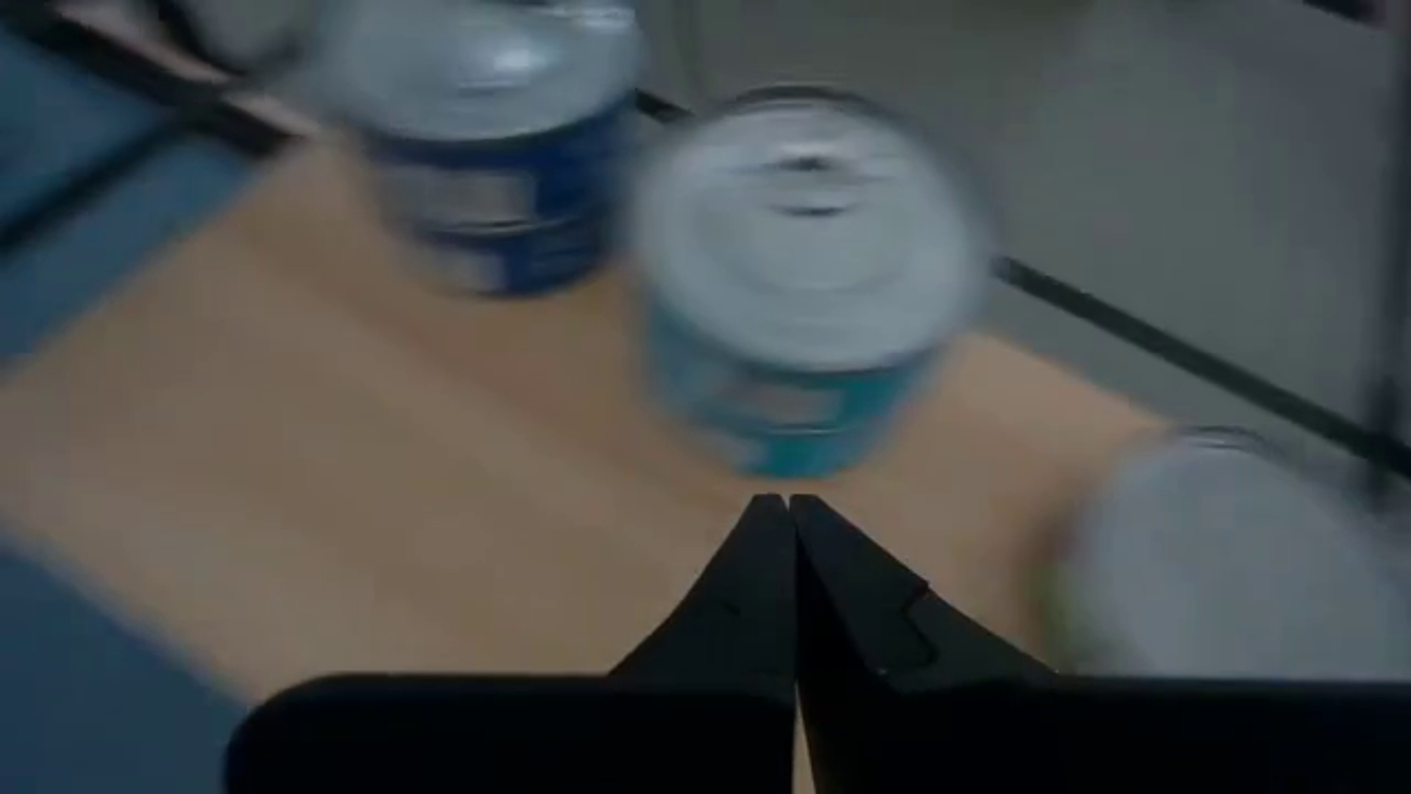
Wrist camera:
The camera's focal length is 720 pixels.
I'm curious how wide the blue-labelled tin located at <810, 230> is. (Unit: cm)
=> 8.1 cm
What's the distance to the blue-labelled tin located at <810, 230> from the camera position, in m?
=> 0.165 m
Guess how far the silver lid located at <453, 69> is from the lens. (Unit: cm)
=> 18.0 cm
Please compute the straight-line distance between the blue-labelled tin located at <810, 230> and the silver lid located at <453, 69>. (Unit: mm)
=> 99 mm
